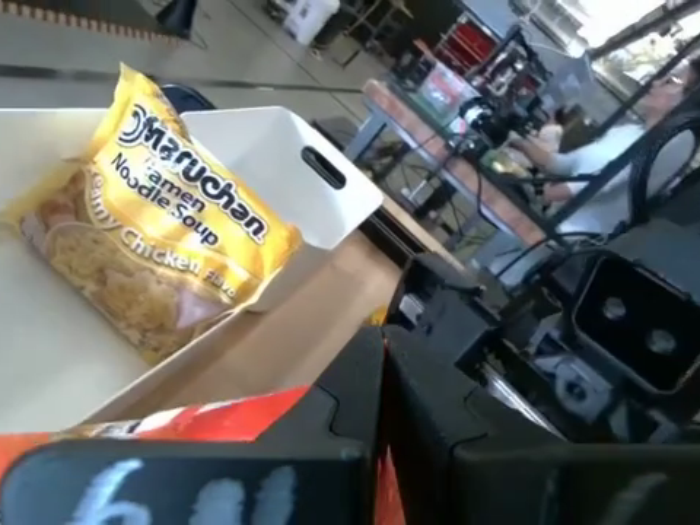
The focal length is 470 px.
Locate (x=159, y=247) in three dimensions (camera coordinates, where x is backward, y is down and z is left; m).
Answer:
(-0.237, -0.008, 0.096)

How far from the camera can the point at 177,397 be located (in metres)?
0.260

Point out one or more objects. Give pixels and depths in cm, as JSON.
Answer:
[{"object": "yellow packet", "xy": [165, 219], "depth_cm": 23.4}]

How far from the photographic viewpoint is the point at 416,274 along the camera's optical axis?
217 millimetres

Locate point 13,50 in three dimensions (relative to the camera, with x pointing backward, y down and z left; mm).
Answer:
(-1925, -880, 1394)

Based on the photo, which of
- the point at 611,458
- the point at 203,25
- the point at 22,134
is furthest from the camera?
the point at 203,25

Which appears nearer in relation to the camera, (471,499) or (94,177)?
(471,499)

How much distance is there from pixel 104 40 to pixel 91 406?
2.880m

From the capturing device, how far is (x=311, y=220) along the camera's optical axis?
0.474 metres

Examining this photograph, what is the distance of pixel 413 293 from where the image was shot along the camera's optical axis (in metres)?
0.222

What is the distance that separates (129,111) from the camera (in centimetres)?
23.0

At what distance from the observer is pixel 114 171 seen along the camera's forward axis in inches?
9.05

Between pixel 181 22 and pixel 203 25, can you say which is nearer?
pixel 181 22

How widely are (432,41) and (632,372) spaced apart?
17.641 feet

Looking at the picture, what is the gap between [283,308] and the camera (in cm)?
38.1

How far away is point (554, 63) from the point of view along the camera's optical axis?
8.621ft

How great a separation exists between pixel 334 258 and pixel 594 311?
1.118ft

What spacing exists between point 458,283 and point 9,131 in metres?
0.220
